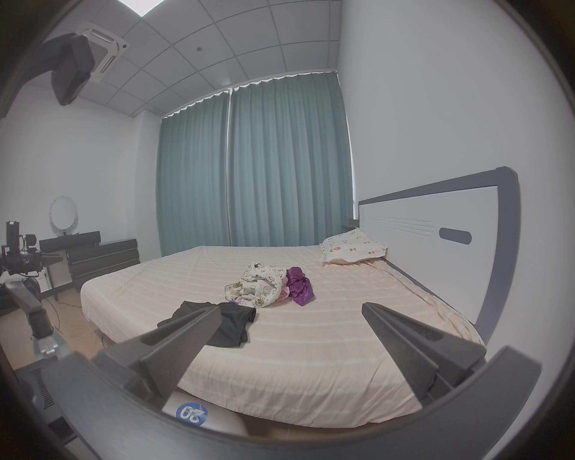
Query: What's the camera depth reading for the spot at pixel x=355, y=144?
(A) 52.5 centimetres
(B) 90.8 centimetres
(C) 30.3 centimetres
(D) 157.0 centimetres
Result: D
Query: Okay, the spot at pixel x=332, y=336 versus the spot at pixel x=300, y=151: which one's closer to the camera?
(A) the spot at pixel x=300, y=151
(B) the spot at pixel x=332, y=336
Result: B
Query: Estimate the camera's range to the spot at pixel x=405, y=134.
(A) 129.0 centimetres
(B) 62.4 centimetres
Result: B
